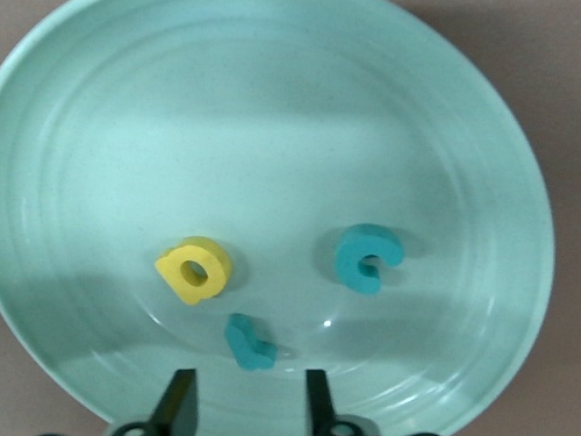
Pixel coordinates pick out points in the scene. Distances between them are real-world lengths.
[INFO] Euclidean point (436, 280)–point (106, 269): 12.7 cm
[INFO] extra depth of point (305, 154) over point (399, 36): 3.4 cm
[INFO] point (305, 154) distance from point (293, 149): 0.4 cm
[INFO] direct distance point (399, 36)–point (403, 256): 7.6 cm
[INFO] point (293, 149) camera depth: 15.0 cm
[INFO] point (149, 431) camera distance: 11.5 cm
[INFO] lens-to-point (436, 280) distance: 16.3 cm
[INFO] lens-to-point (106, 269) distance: 17.8 cm
